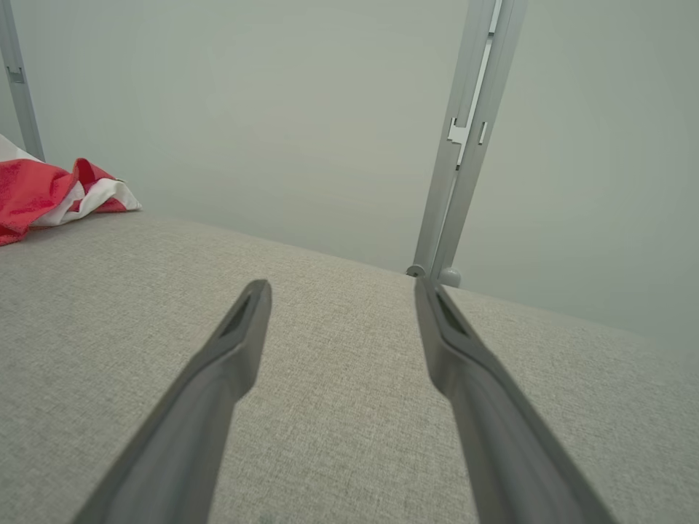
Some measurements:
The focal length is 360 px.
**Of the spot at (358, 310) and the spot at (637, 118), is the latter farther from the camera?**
Yes.

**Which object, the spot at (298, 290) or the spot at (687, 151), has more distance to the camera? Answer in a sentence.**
In terms of distance to the camera, between the spot at (298, 290) and the spot at (687, 151) the larger belongs to the spot at (687, 151).

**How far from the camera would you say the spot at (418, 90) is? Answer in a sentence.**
The spot at (418, 90) appears at a camera distance of 56.8 cm.

